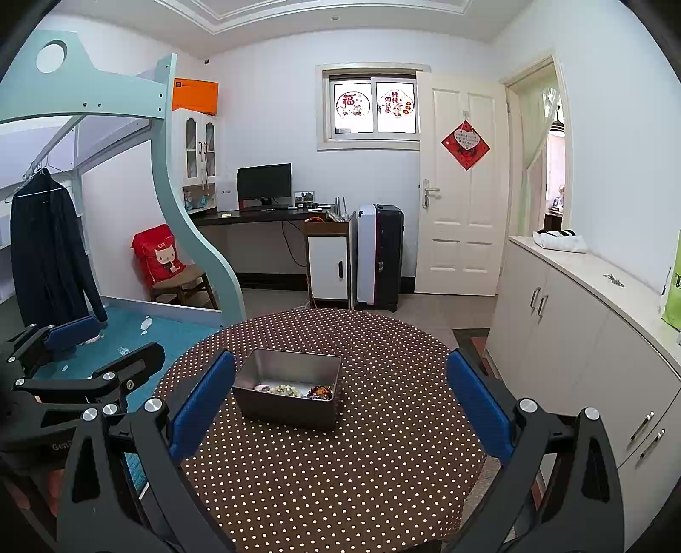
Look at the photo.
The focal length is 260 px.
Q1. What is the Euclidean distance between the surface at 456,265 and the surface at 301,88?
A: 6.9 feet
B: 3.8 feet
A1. A

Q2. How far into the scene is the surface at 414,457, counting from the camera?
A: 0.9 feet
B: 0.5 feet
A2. A

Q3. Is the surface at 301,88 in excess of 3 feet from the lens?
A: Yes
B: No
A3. A

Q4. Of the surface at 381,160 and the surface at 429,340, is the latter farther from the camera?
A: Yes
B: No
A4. B

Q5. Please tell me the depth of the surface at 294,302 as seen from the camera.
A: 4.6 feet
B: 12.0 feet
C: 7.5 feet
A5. C

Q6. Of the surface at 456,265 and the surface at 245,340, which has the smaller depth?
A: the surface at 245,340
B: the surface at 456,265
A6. A

